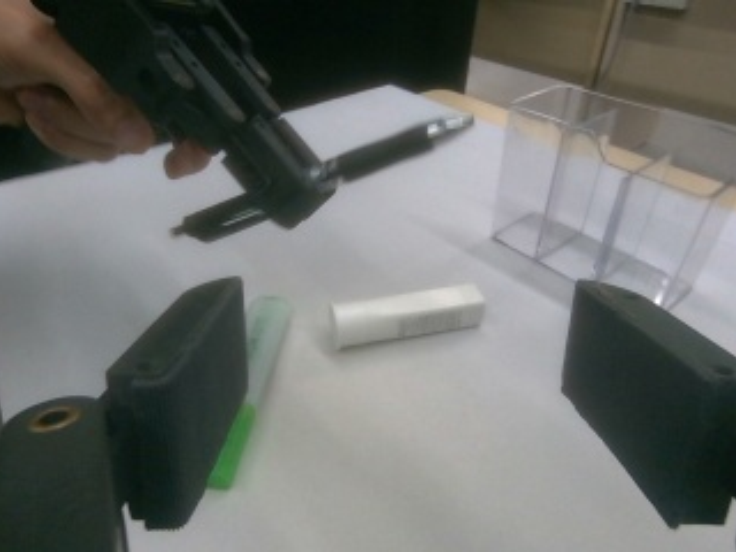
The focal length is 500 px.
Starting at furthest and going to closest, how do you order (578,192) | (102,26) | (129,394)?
(578,192) > (102,26) > (129,394)

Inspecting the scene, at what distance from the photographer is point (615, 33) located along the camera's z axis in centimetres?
150.7

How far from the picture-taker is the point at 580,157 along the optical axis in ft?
0.952

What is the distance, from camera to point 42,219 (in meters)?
0.400

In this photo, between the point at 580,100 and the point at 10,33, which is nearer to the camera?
the point at 10,33

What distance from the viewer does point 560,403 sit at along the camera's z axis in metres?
0.255

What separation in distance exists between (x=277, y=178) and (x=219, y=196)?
0.250 m

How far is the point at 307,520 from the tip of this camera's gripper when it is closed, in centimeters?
13.9

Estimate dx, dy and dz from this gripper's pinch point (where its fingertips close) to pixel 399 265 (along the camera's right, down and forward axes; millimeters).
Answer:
(14, -14, 237)

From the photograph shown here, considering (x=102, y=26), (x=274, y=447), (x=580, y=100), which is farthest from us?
(x=580, y=100)

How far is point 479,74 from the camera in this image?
192.3 cm

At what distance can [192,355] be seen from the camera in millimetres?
71

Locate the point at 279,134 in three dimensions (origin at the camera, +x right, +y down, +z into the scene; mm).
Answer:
(-36, -58, 204)

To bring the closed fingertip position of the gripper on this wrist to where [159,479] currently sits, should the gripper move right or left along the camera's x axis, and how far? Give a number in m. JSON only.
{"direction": "left", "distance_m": 0.035}

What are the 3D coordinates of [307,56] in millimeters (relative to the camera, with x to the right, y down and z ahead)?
(-149, -535, 1213)

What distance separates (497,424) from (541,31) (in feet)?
5.790

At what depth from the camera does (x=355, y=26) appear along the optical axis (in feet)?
4.112

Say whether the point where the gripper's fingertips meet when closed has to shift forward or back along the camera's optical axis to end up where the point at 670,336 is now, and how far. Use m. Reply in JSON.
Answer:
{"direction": "back", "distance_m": 0.036}

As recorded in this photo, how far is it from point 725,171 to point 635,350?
0.891 feet

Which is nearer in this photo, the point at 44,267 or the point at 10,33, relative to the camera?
the point at 10,33

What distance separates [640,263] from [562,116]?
118 mm

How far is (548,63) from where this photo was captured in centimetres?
170.8

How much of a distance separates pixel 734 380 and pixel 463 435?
18.6 centimetres

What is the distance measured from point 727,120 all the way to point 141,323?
5.537 feet

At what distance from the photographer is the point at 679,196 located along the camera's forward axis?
258 millimetres

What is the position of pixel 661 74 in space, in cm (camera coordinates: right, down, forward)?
(87.1, -59.9, 148.9)
